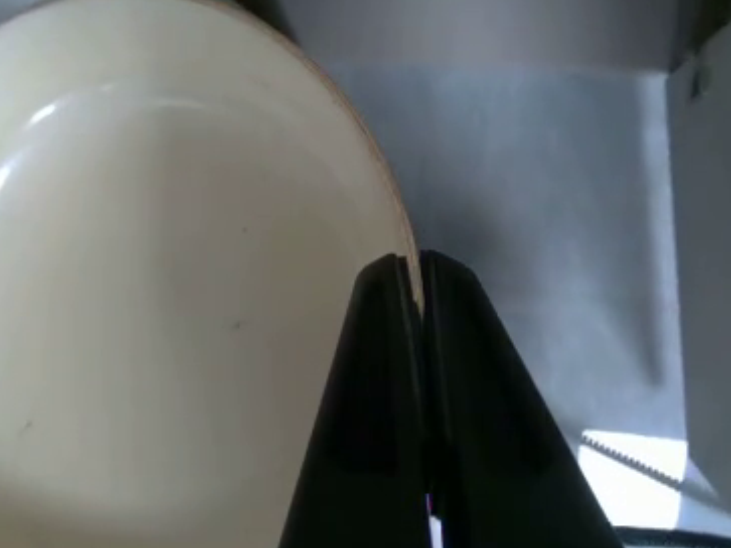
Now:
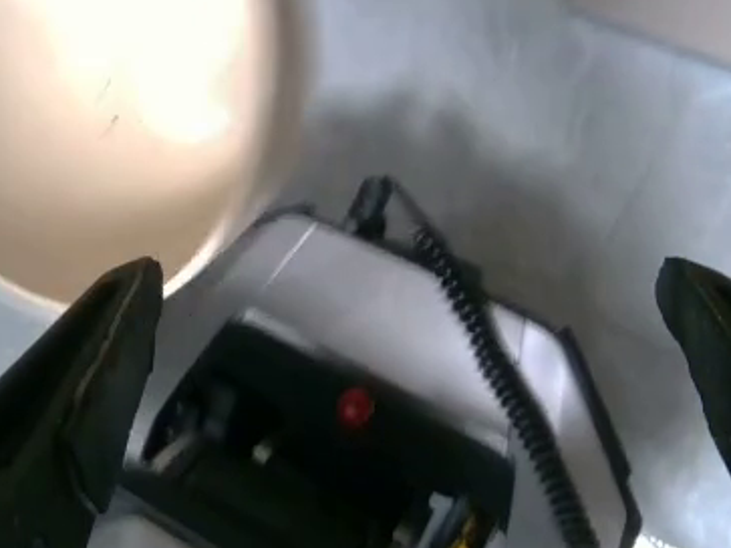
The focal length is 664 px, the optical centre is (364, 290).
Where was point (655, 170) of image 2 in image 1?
[428, 151]
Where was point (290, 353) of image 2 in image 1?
hidden
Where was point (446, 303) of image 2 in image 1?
hidden
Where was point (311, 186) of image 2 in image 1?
hidden
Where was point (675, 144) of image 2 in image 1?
[435, 127]
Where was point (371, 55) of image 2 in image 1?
hidden
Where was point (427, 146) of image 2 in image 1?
hidden
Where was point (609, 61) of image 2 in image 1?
[364, 82]
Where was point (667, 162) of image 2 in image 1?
[434, 142]
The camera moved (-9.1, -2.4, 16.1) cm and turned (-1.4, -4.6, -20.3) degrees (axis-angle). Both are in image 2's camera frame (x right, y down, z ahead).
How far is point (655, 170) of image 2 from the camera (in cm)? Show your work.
Match in image 1: (428, 151)
Lens distortion: small
With the camera's turn undone = (428, 151) rotated by (1.4, 4.6, 20.3) degrees = (530, 173)
Shift in x = 530 - 655 = -125 px
Pixels from centre = 530 - 364 = 166 px
Depth = (focal length · move right - pixels from centre · move ahead) / shift = (664 · (-9.1) - 166 · 16.1) / (-125) = (-6042.4 - 2672.6) / (-125) = -8715 / (-125) = 69.7 cm
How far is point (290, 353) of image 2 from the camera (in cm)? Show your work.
Match in image 1: hidden, so can't triangulate
Depth by eye ≈ 55.4 cm
